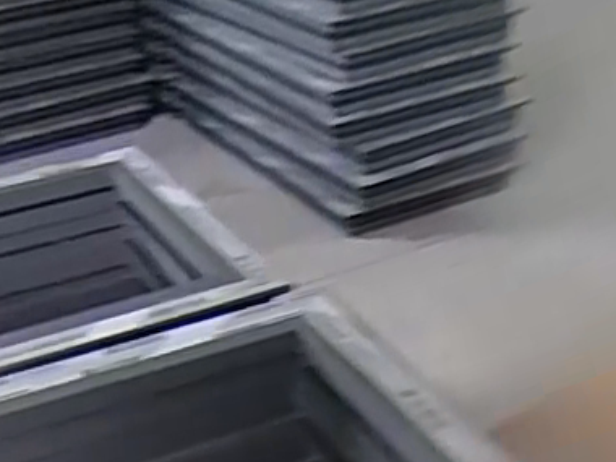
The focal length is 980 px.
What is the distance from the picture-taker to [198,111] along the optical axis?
2.953 m

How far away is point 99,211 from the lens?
5.206 ft

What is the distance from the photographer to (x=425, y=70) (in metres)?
2.364

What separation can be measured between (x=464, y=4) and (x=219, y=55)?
0.679 meters

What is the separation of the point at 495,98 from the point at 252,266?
137.6 cm

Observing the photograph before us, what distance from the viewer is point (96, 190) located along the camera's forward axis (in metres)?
1.573

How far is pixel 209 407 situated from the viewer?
1124mm

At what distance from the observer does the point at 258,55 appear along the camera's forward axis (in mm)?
2532

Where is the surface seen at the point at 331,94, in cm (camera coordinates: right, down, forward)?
(4.7, -31.0, 232.2)

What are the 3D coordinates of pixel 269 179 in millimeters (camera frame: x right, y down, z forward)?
(-108, -137, 2662)

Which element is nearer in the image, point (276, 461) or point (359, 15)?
point (276, 461)

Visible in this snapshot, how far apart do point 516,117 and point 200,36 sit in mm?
890

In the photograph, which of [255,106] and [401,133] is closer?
[401,133]

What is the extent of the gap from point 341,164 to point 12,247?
3.449 ft

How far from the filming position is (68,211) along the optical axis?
61.52 inches

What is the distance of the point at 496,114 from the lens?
251.7 centimetres

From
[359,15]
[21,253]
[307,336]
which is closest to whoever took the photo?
[307,336]

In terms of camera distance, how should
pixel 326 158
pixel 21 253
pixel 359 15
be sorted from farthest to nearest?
pixel 326 158 → pixel 359 15 → pixel 21 253

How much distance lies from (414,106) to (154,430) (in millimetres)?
1451

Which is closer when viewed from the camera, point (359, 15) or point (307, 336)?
point (307, 336)

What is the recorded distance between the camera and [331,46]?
2.232m

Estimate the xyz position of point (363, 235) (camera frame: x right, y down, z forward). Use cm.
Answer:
(13.4, 1.6, 250.0)

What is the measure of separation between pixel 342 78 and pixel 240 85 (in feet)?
1.680
